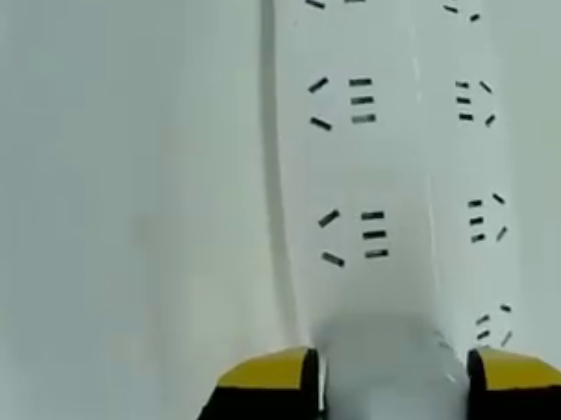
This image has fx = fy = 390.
how far away is the point at column 541, row 86 from the camera in this shot
In centimetres, please. No need to be exact.
Answer:
About 17 centimeters.
how far away is the point at column 469, row 341 from the camera in this shot
In centimetres, please. No need to be exact.
Answer:
Around 13 centimeters.
how far away is the point at column 124, row 335 from the camera in this shot
In centimetres, please. No need to be exact.
Answer:
I'd say 15 centimeters.
